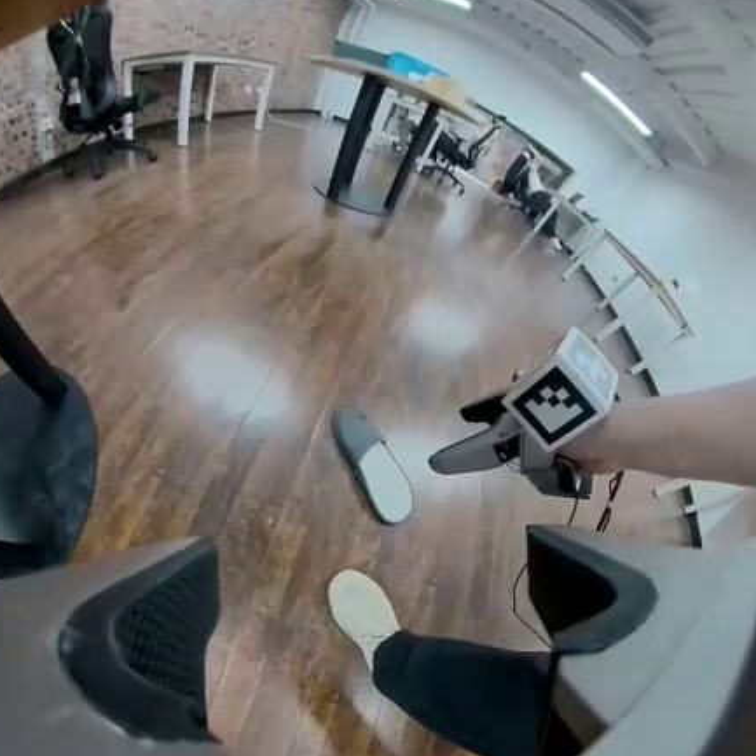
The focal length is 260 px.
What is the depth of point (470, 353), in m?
1.110
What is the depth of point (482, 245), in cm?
201.7
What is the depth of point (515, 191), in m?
3.832
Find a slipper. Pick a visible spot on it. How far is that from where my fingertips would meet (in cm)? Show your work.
Where the fingertips would meet: at (388, 528), depth ≈ 11.0 cm
Slipper: at (374, 465), depth ≈ 65.8 cm
Forward = object depth - fingertip depth = 65.8 - 11.0 = 54.8 cm
Right of the fingertips ≈ 0.2 cm
Down from the fingertips ≈ 9.4 cm
Straight-line distance = √(forward² + right² + down²) = √(54.8² + 0.2² + 9.4²) = 55.6 cm
